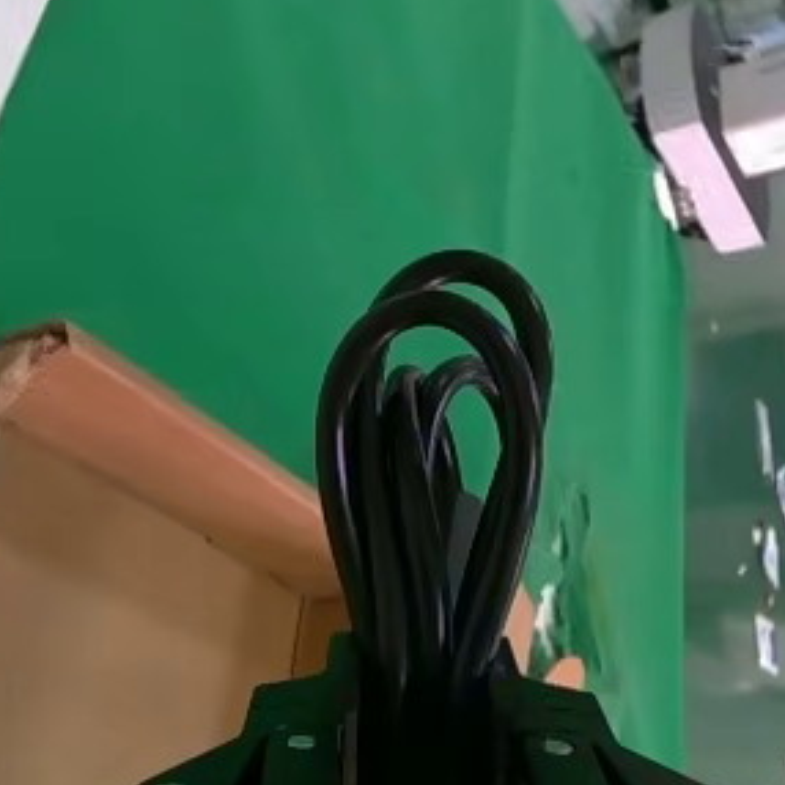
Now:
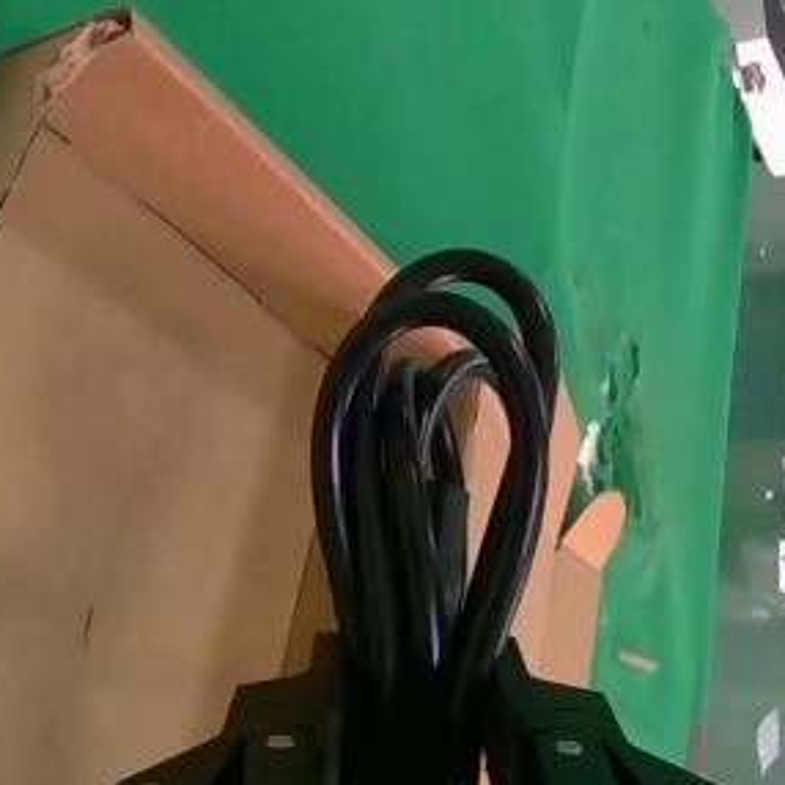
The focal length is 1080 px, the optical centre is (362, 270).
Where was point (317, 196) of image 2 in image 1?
[257, 458]
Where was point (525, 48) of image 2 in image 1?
[457, 227]
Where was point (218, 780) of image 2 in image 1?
on the gripper
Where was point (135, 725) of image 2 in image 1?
out of view
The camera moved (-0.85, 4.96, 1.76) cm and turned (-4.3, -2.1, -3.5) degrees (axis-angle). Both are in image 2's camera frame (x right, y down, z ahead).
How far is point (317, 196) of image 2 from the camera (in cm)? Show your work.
Match in image 1: (257, 458)
Lens distortion: small
Corrected for the turn = (257, 458) rotated by (4.3, 2.1, 3.5) degrees = (289, 370)
Disparity in y = 370 - 196 = 174 px
Pixels from centre = 370 - 270 = 100 px
Depth = (focal length · move down - pixels from centre · move ahead) / disparity = (1080 · 4.96 - 100 · 1.76) / 174 = (5356.8 - 176) / 174 = 5180.8 / 174 = 29.8 cm
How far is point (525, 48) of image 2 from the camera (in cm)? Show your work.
Match in image 1: (457, 227)
Lens distortion: small
Corrected for the turn = (457, 227) rotated by (4.3, 2.1, 3.5) degrees = (503, 152)
Disparity in y = 152 - 48 = 104 px
Pixels from centre = 152 - 270 = -118 px
Depth = (focal length · move down - pixels from centre · move ahead) / disparity = (1080 · 4.96 - (-118) · 1.76) / 104 = (5356.8 - (-207.68)) / 104 = 5564.48 / 104 = 53.5 cm
